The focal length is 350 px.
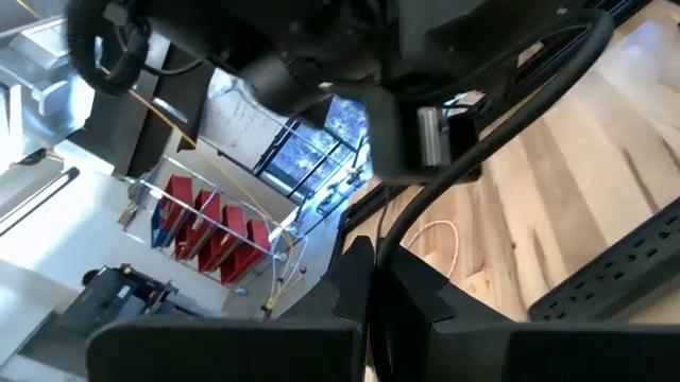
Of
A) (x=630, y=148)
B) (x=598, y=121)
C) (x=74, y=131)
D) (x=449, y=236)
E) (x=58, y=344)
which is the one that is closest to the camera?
(x=630, y=148)

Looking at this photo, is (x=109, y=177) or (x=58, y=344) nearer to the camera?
(x=58, y=344)

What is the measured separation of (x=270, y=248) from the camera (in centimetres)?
411.1

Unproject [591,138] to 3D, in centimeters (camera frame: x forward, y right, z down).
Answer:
(45.3, 32.9, -7.5)

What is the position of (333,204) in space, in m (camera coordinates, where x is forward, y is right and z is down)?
(3.875, -0.115, 0.105)

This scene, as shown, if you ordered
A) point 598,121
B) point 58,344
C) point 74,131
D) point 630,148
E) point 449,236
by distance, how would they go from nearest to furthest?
point 630,148 → point 598,121 → point 449,236 → point 58,344 → point 74,131

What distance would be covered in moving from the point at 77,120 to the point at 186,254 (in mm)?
1888

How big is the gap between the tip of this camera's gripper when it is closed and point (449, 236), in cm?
51.3

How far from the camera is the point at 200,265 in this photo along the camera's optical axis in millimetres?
3785

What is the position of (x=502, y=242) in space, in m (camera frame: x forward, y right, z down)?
(0.482, 0.223, 0.067)

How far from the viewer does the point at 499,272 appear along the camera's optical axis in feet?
1.485

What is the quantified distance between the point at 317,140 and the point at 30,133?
286.8cm

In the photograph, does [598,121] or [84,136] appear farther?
[84,136]

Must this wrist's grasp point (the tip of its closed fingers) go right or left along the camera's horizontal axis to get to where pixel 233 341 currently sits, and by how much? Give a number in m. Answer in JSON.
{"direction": "left", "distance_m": 0.021}

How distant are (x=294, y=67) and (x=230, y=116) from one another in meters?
3.724

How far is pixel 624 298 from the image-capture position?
28.4cm

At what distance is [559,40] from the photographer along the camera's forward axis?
2.033 ft

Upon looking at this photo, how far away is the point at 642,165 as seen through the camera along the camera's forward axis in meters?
0.371

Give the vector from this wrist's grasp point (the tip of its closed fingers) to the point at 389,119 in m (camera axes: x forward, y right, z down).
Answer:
(0.033, 0.009, -0.050)

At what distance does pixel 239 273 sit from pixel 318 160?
156.0 cm

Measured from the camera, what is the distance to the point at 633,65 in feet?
1.523

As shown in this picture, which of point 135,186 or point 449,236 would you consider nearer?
point 449,236

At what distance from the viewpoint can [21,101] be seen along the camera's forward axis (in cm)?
310.9

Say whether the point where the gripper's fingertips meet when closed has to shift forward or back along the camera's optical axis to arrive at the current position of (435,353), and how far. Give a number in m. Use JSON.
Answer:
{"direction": "back", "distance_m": 0.054}

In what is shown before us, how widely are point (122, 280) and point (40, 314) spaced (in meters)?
0.955

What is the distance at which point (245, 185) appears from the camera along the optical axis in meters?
4.017

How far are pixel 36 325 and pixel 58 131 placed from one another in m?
1.981
